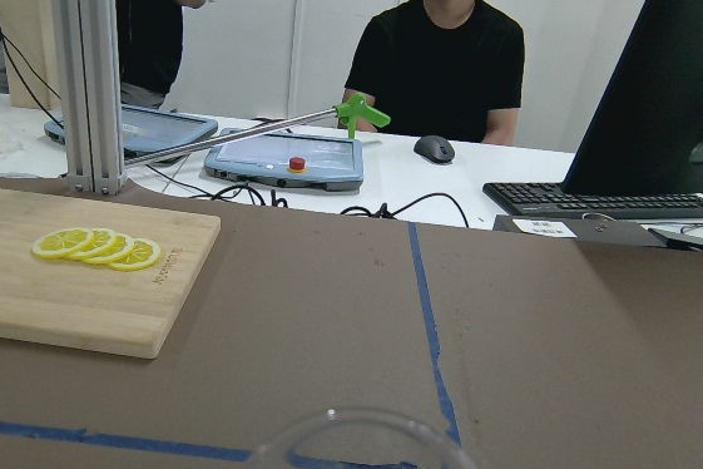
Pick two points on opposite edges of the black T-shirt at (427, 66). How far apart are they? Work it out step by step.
Physical size ≈ 46.4 cm
Edges: (354, 61), (521, 73)
Apparent size = sqrt((521 - 354)^2 + (73 - 61)^2) = 167 px
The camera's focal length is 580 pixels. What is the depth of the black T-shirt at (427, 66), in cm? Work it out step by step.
Distance from the camera = focal length * physical size / apparent size = 580 * 46.4 / 167 = 161.1 cm
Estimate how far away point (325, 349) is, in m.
0.511
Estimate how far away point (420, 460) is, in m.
0.408
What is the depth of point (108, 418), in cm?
42.0
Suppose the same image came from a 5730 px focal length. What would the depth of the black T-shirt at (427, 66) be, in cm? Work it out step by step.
Distance from the camera = focal length * physical size / apparent size = 5730 * 46.4 / 167 = 1592.0 cm
